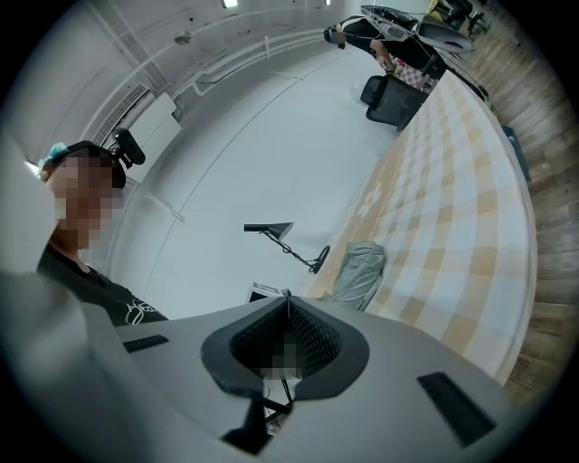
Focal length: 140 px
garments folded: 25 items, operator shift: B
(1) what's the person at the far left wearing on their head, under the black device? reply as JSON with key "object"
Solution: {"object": "cap"}
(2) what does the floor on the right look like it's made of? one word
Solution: Wood
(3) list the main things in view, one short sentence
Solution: A table with a checkered cloth, a folded grey-green fabric item, a black chair, a black jointed arm and two people.
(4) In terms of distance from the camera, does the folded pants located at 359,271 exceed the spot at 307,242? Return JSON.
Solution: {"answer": false}
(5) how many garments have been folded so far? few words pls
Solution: 25 items
